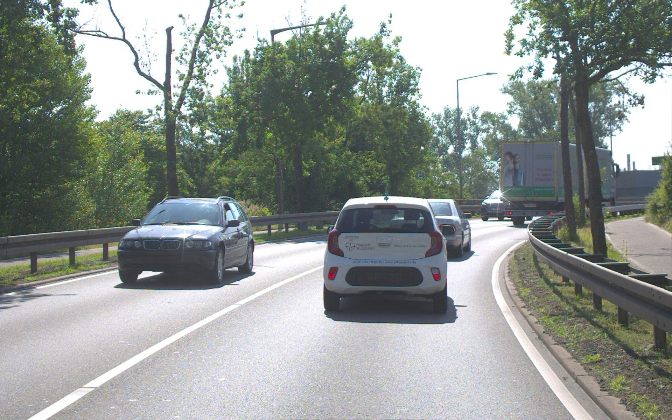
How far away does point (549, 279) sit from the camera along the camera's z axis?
18.8 metres

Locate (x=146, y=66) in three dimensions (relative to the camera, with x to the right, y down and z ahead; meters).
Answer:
(-5.05, -3.73, 32.34)

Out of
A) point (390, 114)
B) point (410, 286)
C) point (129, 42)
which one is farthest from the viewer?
point (390, 114)

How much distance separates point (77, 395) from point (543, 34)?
1312cm

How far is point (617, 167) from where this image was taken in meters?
20.0

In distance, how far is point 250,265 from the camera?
2443cm

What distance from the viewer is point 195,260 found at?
799 inches

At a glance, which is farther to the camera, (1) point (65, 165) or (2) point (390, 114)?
(2) point (390, 114)

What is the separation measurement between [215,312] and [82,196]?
2260 centimetres

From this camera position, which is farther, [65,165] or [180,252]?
[65,165]

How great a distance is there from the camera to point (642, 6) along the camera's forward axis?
60.1 ft

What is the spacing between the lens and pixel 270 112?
1792 inches

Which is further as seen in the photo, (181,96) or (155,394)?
(181,96)

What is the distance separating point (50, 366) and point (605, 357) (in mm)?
4802

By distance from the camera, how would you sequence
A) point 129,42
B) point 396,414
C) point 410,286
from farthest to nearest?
point 129,42 > point 410,286 > point 396,414

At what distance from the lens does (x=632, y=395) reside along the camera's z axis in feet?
27.7

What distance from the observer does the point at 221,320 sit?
14.3 meters

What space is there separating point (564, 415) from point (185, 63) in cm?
2635

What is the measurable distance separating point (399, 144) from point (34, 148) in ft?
95.2

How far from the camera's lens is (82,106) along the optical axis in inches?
1373

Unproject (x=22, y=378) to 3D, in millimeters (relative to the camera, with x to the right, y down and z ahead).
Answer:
(-2526, 1390, 9742)

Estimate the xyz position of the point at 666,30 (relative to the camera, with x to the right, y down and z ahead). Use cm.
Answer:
(513, -269, 1851)

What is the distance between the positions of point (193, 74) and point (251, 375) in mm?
22801
